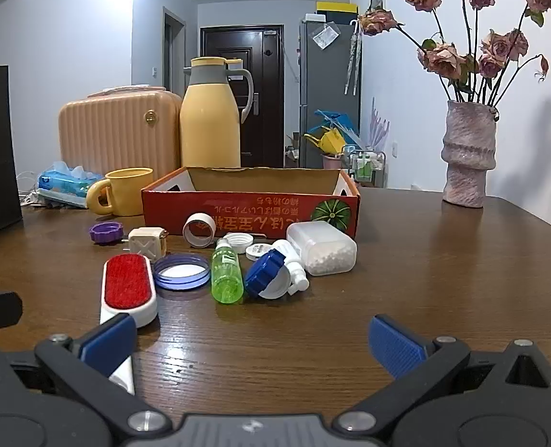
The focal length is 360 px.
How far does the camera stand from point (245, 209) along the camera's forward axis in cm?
51.5

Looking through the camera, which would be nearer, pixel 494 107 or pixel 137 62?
pixel 494 107

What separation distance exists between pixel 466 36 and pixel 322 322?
48.52 inches

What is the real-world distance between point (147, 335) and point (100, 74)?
3.101 meters

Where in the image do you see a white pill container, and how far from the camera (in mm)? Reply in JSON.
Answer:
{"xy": [323, 248], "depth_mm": 412}

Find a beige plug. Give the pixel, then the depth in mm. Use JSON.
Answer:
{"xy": [147, 244], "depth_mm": 431}

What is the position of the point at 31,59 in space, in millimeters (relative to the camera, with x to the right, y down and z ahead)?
(-2331, -1624, 2601)

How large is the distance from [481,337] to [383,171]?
2.114 m

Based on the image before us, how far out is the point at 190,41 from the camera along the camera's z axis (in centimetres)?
425.0

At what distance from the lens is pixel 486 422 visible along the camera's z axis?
49 mm

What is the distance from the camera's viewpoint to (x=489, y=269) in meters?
0.438

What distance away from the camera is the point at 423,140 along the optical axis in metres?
1.582

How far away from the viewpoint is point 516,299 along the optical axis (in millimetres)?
357

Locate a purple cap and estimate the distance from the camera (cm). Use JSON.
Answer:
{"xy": [105, 232], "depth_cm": 49.7}

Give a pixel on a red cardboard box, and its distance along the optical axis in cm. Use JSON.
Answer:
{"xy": [252, 207], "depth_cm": 51.4}

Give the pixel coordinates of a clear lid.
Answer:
(181, 270)

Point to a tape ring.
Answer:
[200,229]

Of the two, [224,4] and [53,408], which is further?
[224,4]

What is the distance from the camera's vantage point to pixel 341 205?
1.656 feet

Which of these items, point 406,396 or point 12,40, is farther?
point 12,40

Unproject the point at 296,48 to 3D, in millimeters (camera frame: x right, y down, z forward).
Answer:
(317, -2412, 4515)

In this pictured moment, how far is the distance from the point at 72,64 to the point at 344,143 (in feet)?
8.231

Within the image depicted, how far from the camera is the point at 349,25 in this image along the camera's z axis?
2.929 metres
